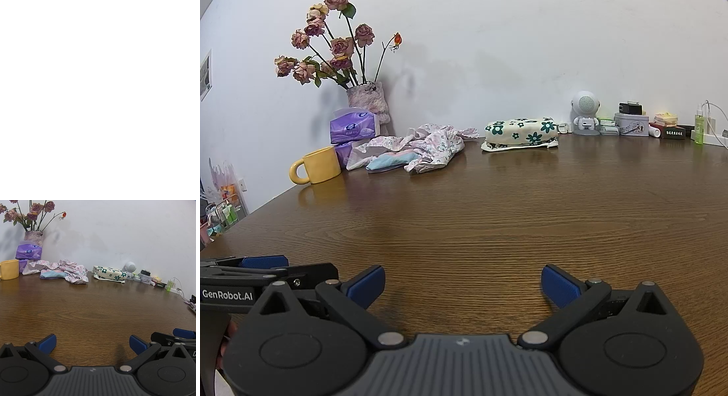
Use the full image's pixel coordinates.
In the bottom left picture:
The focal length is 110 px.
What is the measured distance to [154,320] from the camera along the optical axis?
0.896 ft

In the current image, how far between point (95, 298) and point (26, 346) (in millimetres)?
260

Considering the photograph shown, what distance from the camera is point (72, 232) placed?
652 mm

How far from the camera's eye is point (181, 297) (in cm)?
76.5

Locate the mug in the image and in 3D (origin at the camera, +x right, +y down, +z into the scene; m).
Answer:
(6, 270), at (-0.374, -0.128, 0.340)

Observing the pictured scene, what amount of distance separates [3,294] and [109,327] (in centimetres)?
31.1

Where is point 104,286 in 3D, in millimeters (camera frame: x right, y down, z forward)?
(27, -50, 472)

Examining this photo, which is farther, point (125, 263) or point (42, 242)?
point (125, 263)

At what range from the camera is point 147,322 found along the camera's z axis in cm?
25.8

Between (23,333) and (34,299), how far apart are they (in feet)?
0.415

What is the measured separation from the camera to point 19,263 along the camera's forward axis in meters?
0.428

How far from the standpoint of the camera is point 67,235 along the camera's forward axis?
65.3 cm

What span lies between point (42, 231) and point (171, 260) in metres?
1.110

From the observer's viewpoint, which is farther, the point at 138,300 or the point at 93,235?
the point at 93,235

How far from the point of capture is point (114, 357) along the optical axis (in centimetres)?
14.4

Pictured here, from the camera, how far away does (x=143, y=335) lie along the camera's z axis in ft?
0.673

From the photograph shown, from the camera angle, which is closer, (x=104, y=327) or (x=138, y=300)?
(x=104, y=327)

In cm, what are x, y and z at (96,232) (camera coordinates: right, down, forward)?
(-0.4, -45.8, 68.8)
